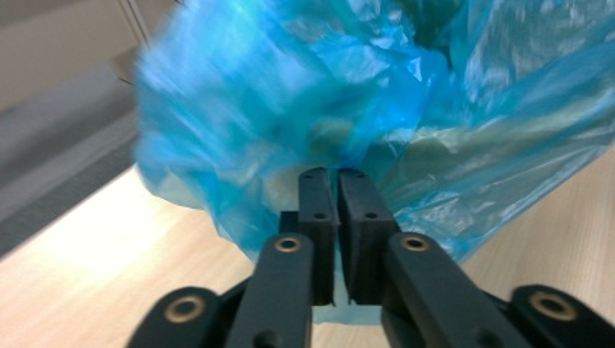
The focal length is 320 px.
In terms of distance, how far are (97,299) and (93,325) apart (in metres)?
0.023

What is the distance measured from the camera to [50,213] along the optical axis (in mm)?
1193

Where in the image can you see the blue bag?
(377,109)

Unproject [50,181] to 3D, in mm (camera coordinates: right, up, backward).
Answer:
(-1087, -32, -1319)

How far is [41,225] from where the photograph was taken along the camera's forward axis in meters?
1.159

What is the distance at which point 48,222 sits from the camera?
116.4 centimetres

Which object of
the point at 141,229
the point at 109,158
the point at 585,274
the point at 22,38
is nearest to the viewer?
the point at 585,274

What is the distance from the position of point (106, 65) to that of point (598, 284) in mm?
2453

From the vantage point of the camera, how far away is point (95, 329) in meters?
0.261

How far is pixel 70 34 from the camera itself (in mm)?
1207

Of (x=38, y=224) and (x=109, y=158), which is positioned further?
(x=109, y=158)

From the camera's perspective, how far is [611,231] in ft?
0.933

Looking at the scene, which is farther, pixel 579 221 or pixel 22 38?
pixel 22 38

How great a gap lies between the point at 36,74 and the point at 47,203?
1.627ft

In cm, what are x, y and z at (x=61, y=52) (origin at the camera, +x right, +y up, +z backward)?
(-95.4, 47.2, -121.2)

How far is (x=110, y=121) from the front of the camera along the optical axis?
159.1 centimetres

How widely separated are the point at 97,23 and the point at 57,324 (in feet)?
4.562

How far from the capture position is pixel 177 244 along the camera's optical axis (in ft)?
1.022
